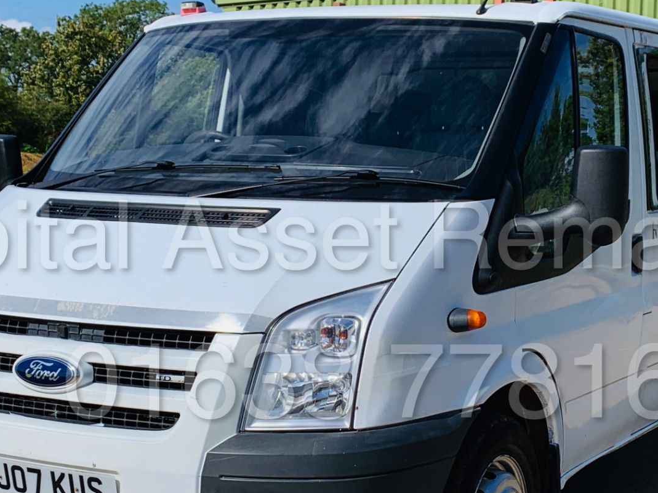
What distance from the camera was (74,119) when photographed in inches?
196

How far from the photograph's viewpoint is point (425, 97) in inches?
169

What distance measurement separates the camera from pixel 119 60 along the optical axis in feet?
17.0

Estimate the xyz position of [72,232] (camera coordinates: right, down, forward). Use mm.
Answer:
(-848, -48, 3993)

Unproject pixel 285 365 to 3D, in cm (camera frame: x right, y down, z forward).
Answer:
(-13, 35, 348)

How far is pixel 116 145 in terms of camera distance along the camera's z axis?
472cm

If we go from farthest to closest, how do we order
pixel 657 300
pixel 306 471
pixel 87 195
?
pixel 657 300
pixel 87 195
pixel 306 471

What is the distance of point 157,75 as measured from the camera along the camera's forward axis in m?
5.01

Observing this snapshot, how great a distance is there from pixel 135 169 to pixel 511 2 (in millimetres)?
1634

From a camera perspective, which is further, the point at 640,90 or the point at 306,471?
the point at 640,90

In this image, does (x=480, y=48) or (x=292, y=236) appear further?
(x=480, y=48)

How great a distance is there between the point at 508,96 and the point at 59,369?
1804mm

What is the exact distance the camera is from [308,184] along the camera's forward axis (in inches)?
161

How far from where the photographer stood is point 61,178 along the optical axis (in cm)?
461

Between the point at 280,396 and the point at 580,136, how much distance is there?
1.74 metres

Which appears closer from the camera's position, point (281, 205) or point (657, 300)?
point (281, 205)

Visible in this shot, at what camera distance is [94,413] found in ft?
11.9

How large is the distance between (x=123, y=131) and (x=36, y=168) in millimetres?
367

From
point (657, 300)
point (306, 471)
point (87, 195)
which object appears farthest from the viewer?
point (657, 300)

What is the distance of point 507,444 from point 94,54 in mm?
71793

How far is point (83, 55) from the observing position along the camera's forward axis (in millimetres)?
72673

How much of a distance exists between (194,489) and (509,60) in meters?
1.96

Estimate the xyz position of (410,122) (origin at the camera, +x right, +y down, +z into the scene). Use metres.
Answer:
(0.29, -0.45, 4.27)
